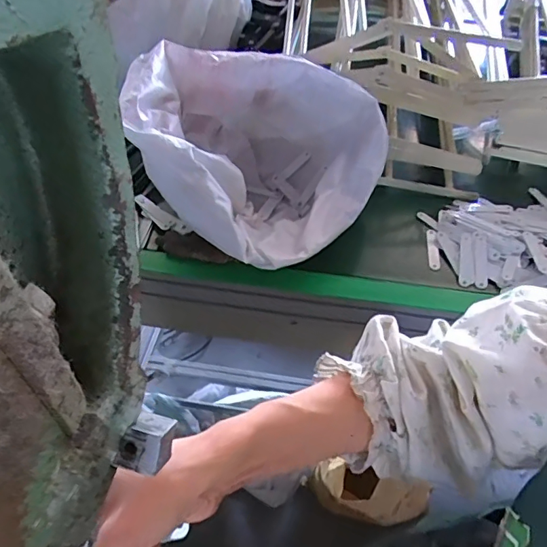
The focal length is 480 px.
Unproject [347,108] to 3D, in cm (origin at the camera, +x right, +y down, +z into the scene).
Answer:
(11.5, -25.6, 74.5)

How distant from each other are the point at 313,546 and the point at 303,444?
1119 mm

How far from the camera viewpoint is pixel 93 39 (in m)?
0.138

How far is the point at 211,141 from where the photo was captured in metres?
0.785

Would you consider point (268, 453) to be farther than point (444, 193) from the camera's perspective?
No

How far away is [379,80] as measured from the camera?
85.1 centimetres

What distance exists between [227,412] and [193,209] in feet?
2.709

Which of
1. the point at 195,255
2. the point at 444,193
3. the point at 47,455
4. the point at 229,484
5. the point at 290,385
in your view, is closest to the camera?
the point at 47,455

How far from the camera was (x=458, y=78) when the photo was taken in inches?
33.02

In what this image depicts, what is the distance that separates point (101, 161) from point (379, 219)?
2.956ft

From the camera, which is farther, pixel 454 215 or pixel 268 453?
pixel 454 215

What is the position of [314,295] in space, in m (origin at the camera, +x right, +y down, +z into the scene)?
(0.062, 0.033, 0.724)

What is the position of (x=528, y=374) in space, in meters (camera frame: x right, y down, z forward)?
(0.149, 0.059, 0.280)

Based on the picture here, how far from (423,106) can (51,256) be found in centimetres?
84.7

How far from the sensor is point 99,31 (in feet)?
0.459

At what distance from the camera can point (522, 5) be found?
1.191 metres

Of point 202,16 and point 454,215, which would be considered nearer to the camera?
point 454,215

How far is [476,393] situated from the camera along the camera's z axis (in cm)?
30.9

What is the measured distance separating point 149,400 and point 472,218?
94.9 cm

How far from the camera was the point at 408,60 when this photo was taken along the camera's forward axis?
86.0cm

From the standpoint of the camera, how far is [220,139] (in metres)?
0.793

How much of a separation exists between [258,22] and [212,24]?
12.2cm

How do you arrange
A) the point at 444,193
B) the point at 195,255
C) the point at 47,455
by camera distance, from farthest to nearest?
the point at 444,193 > the point at 195,255 > the point at 47,455
